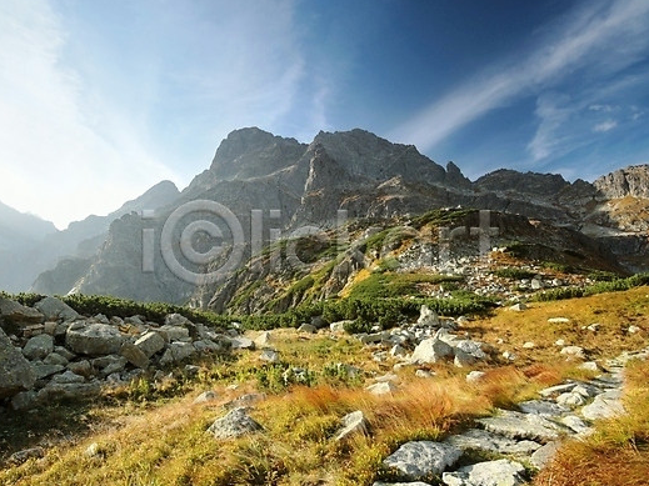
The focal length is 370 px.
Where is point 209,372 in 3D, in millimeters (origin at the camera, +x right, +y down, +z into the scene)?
(-4293, 4865, 13796)

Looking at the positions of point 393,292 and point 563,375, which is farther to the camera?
point 393,292

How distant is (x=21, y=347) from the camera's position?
47.2 ft

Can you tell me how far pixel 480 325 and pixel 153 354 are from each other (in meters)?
17.5

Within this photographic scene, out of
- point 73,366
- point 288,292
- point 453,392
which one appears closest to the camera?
point 453,392

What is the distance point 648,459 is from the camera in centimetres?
443

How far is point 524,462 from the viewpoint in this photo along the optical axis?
4821mm

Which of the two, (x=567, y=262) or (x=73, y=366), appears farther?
(x=567, y=262)

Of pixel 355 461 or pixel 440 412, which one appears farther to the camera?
pixel 440 412

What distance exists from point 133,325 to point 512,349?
63.5 ft

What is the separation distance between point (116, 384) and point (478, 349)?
1369 cm

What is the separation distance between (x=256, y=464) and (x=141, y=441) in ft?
11.7

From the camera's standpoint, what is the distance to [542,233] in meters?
72.9

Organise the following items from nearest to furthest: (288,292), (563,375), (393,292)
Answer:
1. (563,375)
2. (393,292)
3. (288,292)

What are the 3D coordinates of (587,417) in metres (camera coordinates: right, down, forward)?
(4.52, 3.02, 6.47)

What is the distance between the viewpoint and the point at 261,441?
588 centimetres

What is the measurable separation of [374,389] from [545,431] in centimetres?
413

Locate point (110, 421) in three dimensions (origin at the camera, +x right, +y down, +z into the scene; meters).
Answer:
(-5.64, 4.73, 9.71)

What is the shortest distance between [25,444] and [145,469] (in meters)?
5.29

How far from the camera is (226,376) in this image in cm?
1363

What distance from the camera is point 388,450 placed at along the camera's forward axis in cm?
504

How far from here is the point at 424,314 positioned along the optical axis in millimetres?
23070

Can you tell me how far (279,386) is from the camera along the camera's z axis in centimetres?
1059
